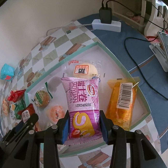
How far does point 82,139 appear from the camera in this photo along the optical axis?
0.08 m

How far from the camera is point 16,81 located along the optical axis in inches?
12.50

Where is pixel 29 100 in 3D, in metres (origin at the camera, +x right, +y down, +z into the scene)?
(-0.191, 0.052, 0.226)

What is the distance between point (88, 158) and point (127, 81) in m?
0.21

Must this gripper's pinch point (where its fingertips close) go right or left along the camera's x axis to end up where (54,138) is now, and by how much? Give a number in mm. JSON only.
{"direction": "left", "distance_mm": 28}

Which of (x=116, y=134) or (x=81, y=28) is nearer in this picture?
(x=116, y=134)

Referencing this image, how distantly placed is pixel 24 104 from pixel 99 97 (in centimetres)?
27.3

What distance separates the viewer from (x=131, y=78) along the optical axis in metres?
0.14

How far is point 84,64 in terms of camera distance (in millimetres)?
174

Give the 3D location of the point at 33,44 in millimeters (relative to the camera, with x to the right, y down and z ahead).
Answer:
(-286, -231, 350)

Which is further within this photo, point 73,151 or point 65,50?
point 65,50

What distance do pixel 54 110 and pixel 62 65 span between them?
0.426 feet

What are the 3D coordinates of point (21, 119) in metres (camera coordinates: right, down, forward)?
(-0.267, 0.143, 0.232)

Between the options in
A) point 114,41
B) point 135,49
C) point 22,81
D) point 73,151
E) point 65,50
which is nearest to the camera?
point 73,151

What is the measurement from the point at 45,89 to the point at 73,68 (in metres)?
0.11

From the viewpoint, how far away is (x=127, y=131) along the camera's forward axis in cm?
6.4

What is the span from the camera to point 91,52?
0.23 m

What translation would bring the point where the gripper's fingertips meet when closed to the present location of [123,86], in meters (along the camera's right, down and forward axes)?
(0.071, -0.045, 0.007)

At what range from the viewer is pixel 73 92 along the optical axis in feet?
0.33

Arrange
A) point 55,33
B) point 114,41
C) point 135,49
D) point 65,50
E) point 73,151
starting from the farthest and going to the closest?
point 55,33 → point 65,50 → point 114,41 → point 135,49 → point 73,151

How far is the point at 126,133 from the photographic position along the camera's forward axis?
6.2 centimetres

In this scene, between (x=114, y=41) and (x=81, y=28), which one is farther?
(x=81, y=28)

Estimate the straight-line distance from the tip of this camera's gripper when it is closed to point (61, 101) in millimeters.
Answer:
101

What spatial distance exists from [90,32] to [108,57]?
152 mm

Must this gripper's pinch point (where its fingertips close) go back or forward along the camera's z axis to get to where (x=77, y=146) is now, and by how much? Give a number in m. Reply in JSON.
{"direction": "forward", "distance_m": 0.031}

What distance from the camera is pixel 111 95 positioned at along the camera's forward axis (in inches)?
5.46

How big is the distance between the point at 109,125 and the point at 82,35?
1.010 feet
